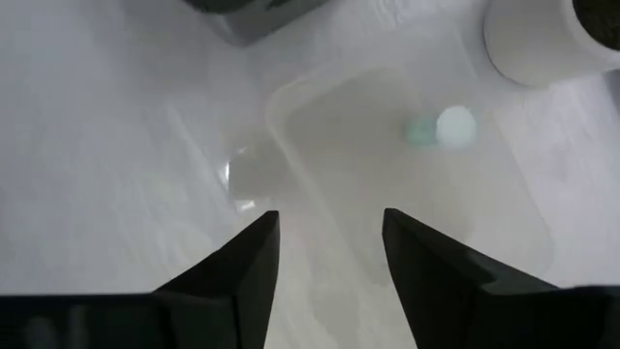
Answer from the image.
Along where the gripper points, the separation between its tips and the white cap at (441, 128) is 3.9 in.
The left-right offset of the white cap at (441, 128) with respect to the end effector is 2.9 in to the right.
